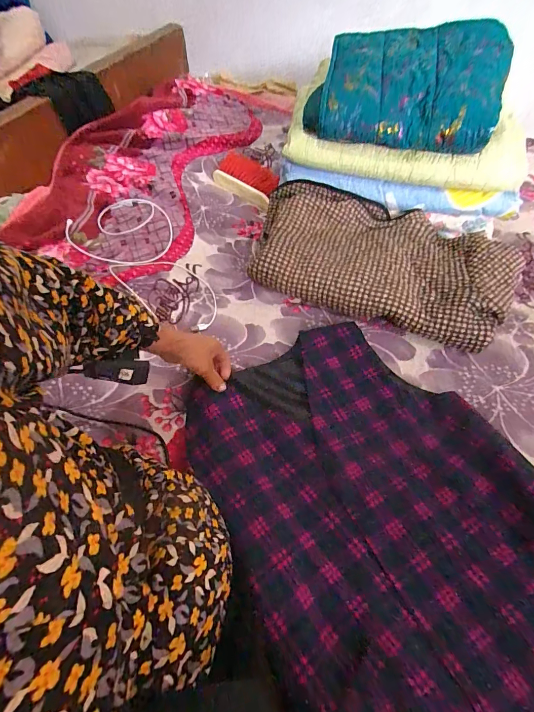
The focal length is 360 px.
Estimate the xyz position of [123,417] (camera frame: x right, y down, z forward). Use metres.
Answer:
(-0.223, 0.095, 0.560)

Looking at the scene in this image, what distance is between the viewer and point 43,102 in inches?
32.74

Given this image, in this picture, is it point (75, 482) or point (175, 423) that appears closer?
point (75, 482)

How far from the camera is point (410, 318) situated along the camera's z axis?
0.608 metres

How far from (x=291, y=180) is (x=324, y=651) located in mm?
812

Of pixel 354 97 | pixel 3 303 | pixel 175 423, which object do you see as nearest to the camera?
pixel 3 303

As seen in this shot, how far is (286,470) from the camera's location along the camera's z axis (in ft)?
1.646

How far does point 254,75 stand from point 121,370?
4.082 feet

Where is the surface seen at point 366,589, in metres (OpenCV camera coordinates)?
(0.115, 0.270, 0.414)

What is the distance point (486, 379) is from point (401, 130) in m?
0.476

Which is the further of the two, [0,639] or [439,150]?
[439,150]

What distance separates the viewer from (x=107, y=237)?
0.772 metres

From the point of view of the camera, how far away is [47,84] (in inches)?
34.65

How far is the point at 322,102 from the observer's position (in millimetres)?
680

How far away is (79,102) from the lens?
922 mm

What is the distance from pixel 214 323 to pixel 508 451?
513 millimetres

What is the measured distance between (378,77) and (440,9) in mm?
664

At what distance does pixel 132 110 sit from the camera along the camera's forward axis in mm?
922

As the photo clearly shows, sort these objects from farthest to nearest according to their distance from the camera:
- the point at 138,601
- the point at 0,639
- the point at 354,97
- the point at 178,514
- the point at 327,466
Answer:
the point at 354,97 > the point at 327,466 > the point at 178,514 > the point at 138,601 > the point at 0,639

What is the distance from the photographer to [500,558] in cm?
42.9

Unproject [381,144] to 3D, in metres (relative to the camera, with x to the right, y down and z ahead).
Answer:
(0.222, -0.410, 0.696)

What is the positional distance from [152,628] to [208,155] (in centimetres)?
103.5

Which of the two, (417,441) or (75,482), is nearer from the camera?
(75,482)
